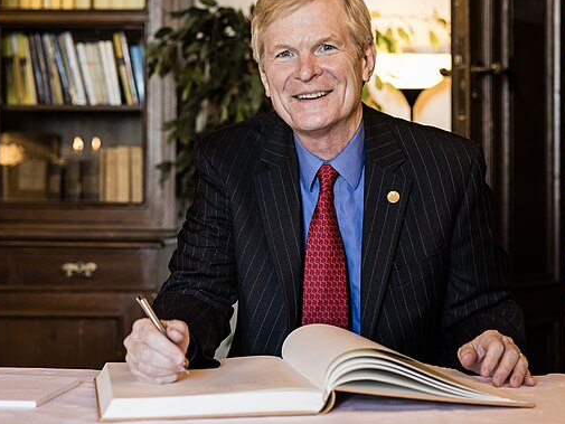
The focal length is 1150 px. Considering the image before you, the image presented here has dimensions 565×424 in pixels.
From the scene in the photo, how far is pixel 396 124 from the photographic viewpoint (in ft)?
7.12

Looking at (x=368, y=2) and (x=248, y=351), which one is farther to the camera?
(x=368, y=2)

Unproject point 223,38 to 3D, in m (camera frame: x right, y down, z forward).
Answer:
(-0.20, -0.58, 3.86)

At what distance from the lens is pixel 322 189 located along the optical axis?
204cm

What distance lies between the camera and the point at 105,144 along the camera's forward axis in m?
4.10

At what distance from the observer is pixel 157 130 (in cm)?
399

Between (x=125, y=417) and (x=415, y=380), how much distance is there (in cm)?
35

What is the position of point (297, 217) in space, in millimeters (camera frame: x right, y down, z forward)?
(26, 10, 2022)

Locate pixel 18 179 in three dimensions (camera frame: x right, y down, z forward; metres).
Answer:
(-0.92, -0.11, 4.08)

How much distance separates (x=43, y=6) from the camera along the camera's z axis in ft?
13.4

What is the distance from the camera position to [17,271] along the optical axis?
3.97 meters

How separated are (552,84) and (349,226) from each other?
2155 mm

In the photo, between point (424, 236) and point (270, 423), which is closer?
point (270, 423)

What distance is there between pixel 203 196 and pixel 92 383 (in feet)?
1.93

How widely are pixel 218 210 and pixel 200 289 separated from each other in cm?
15

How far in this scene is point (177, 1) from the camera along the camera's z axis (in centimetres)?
396

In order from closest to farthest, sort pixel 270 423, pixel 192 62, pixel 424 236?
pixel 270 423
pixel 424 236
pixel 192 62

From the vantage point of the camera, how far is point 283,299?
6.50 feet

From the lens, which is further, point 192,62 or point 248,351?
point 192,62

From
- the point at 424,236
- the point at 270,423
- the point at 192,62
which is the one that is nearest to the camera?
the point at 270,423

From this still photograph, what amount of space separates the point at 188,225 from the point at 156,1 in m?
1.99

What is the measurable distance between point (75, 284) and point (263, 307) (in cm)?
205

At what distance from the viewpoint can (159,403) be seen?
137 centimetres
